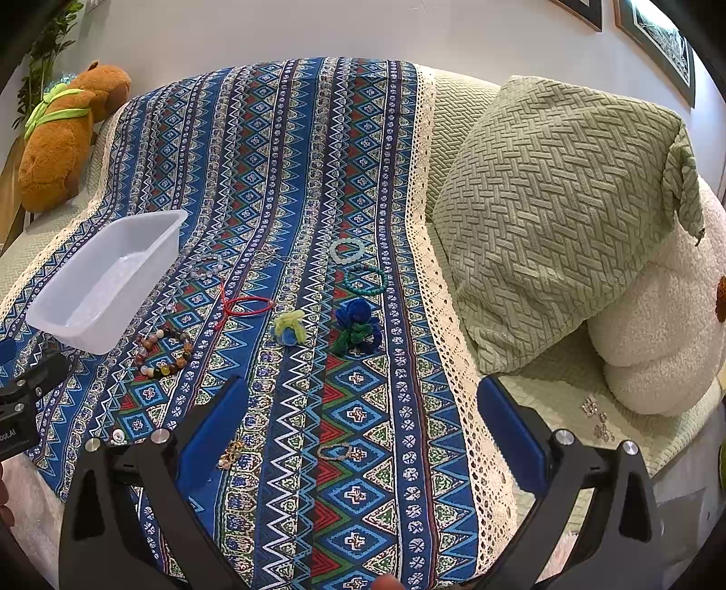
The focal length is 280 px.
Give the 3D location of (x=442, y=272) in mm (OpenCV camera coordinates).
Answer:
(122, -43, 401)

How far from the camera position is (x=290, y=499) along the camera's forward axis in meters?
0.16

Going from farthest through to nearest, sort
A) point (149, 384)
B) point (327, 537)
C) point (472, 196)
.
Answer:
point (472, 196)
point (149, 384)
point (327, 537)

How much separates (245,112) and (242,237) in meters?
0.26

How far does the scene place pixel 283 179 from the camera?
0.47m

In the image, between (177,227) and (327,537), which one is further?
(177,227)

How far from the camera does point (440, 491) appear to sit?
169 millimetres

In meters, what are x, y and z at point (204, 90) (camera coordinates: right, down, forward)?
(-0.330, -0.447, 0.390)

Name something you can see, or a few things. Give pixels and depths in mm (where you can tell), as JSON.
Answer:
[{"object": "yellow-green fuzzy ornament", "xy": [289, 327], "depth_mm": 269}, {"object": "teal bead bracelet", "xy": [365, 279]}, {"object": "red cord bracelet", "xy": [247, 305]}, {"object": "pale green bracelet", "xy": [346, 250]}, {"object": "thin chain bracelet", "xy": [334, 450]}]

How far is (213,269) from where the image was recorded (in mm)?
360

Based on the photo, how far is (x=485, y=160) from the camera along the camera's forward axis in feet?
0.95

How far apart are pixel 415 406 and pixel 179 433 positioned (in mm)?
199

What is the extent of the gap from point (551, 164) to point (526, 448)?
0.25 meters

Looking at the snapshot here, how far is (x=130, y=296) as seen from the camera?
262 millimetres

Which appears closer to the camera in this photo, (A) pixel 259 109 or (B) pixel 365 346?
(B) pixel 365 346

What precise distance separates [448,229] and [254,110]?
0.43 meters

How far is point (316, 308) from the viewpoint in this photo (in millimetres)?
324

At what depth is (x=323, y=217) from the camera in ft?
1.58
